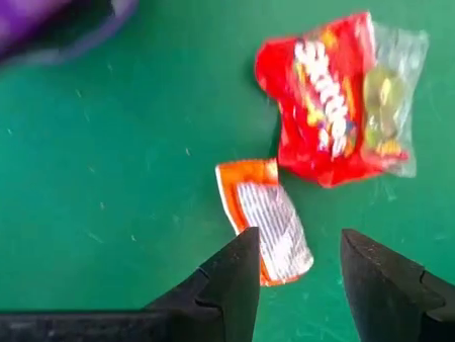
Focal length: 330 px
If someone said the small orange-and-white candy at column 264, row 219 is to the right of the red candy pack at column 335, row 96 in this photo, would they be right?
[1] yes [2] no
[2]
Is the small orange-and-white candy at column 264, row 219's pixel column index in the image lower than the red candy pack at column 335, row 96's?
[1] yes [2] no
[1]
